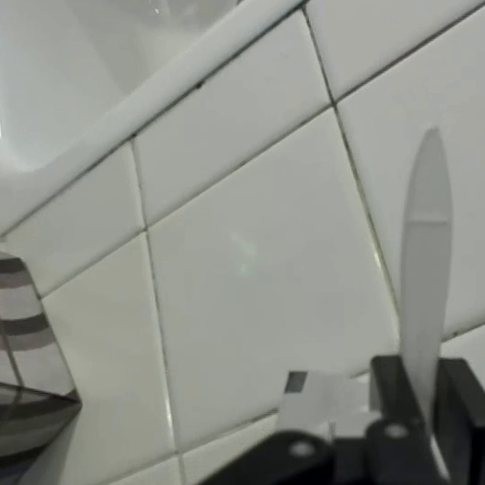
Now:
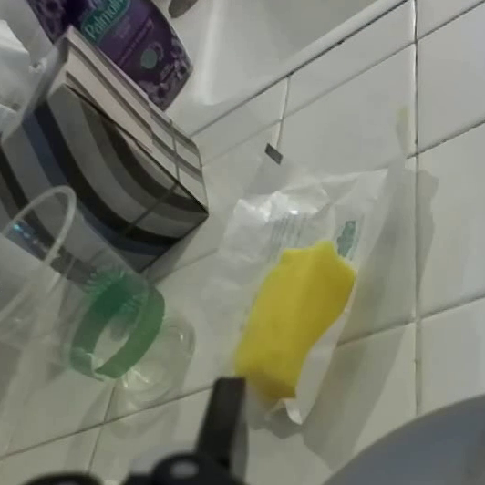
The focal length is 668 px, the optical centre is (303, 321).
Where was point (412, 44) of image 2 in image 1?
[329, 108]
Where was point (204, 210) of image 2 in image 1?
[73, 399]
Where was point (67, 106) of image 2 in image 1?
out of view
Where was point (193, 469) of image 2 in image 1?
on the gripper
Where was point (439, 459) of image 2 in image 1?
out of view
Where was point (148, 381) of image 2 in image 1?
out of view
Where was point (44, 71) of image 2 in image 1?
out of view
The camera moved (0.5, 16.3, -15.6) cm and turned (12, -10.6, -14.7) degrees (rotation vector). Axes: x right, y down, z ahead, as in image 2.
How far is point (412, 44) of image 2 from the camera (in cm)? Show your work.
In image 1: (329, 108)
Lens distortion: small
With the camera's turn undone = (329, 108) rotated by (-12, 10.6, 14.7) degrees = (486, 278)
Disparity in y = 278 - 44 = 234 px
Pixels from centre = 278 - 321 = -43 px
Depth = (focal length · move down - pixels from centre · move ahead) / disparity = (668 · 16.3 - (-43) · (-15.6)) / 234 = (10888.4 - 670.8) / 234 = 10217.6 / 234 = 43.7 cm
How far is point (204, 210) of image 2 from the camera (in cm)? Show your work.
In image 1: (73, 399)
Lens distortion: small
With the camera's turn undone = (73, 399) rotated by (-12, 10.6, 14.7) degrees = (168, 492)
Disparity in y = 492 - 210 = 282 px
Pixels from centre = 492 - 321 = 171 px
Depth = (focal length · move down - pixels from centre · move ahead) / disparity = (668 · 16.3 - 171 · (-15.6)) / 282 = (10888.4 - (-2667.6)) / 282 = 13556 / 282 = 48.1 cm
